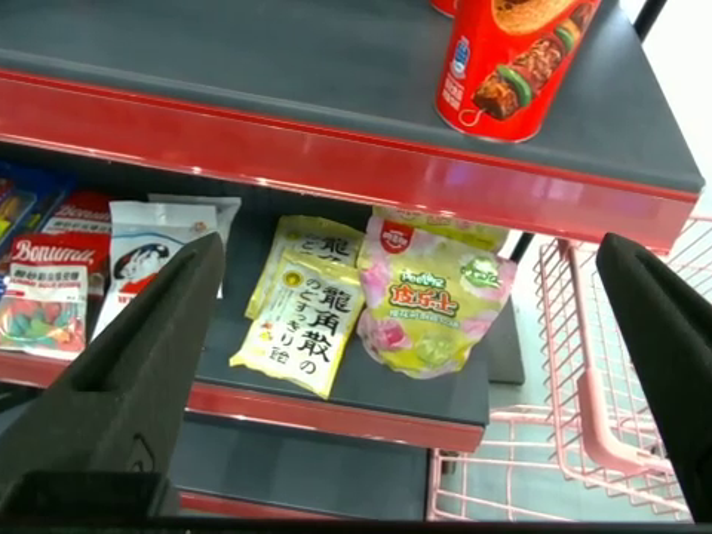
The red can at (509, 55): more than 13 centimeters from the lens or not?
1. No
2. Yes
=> 2.
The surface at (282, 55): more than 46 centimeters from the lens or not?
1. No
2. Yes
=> 1.
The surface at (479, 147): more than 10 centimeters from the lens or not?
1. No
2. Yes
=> 2.
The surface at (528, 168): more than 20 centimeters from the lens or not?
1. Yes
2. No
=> 1.
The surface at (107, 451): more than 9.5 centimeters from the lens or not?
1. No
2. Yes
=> 1.
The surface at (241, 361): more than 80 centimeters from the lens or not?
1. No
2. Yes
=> 1.
